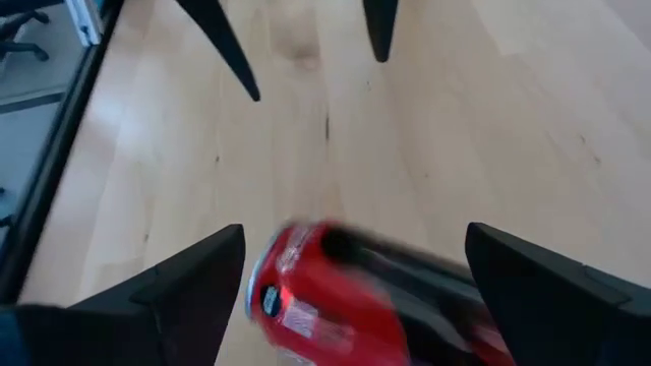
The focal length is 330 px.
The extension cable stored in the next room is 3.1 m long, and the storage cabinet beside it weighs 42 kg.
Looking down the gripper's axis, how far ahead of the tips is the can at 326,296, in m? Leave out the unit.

0.010

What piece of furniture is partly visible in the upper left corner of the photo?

A wheeled office chair

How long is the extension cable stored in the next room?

The extension cable is 3.1 m long.

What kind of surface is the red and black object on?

It is on a light-coloured wooden surface.

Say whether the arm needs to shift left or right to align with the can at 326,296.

left

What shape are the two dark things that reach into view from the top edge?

They are long and taper to narrow tips.

